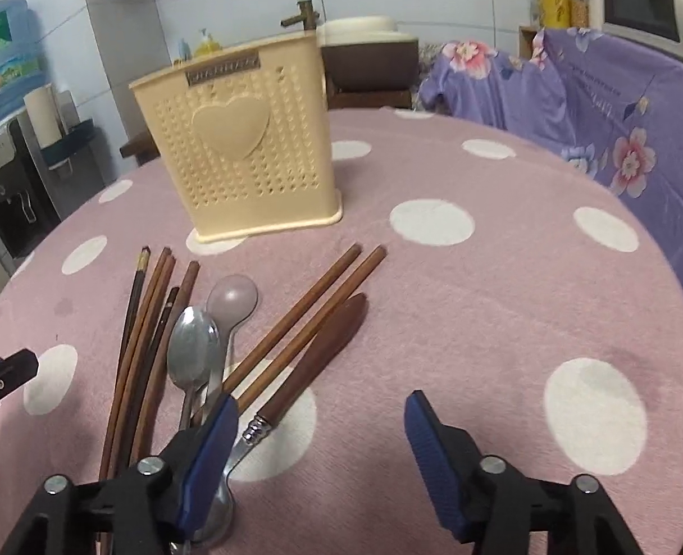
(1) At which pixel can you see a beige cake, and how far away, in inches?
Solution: not in view
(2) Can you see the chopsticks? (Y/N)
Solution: Y
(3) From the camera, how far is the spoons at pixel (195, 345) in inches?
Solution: 7.0 inches
